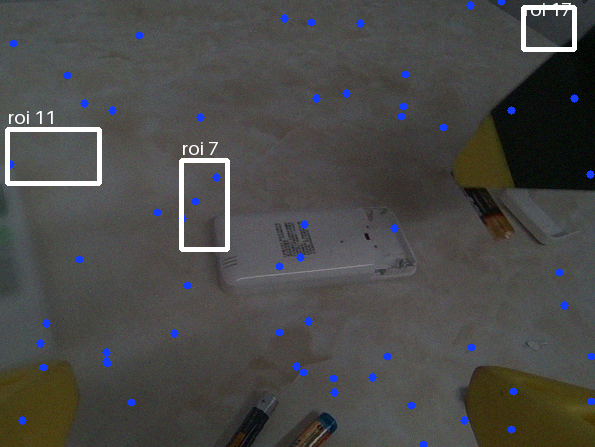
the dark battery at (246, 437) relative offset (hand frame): 12 millimeters left, 88 millimeters down, 52 millimeters forward
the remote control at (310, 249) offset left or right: 24 millimeters right
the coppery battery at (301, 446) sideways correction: 14 millimeters right
